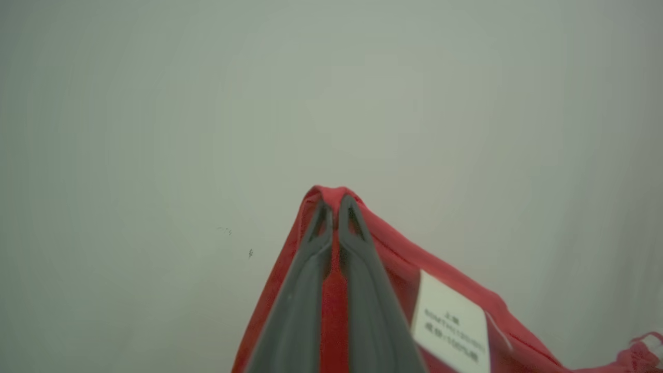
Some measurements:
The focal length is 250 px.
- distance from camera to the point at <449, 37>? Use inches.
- about 16.4 in
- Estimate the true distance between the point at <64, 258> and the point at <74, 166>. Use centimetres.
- about 8.4 cm
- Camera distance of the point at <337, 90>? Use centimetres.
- about 40.1 cm
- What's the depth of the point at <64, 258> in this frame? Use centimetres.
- about 21.1 cm
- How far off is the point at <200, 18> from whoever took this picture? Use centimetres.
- about 35.0 cm
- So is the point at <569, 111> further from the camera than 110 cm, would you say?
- no
